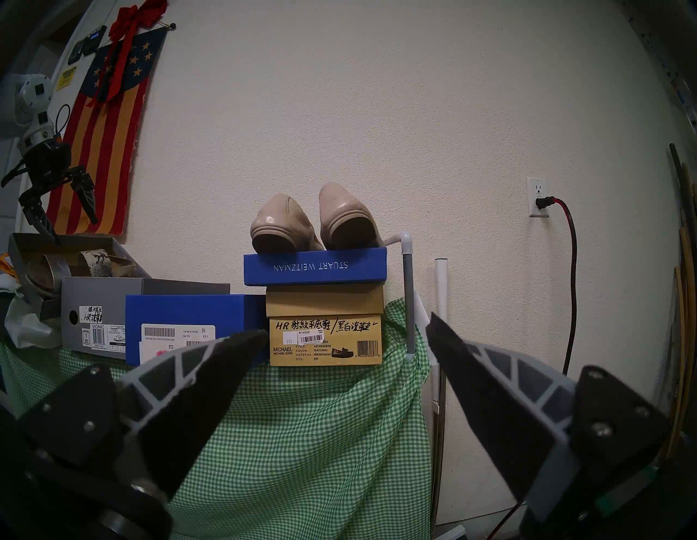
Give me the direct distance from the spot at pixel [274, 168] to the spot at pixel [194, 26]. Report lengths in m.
0.596 meters
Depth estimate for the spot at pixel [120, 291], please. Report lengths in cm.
31.6 centimeters
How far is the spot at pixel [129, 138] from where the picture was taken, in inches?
25.8 inches
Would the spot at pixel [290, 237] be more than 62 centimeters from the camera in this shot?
no
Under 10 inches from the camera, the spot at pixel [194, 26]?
no
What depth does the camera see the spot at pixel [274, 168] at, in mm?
668 millimeters
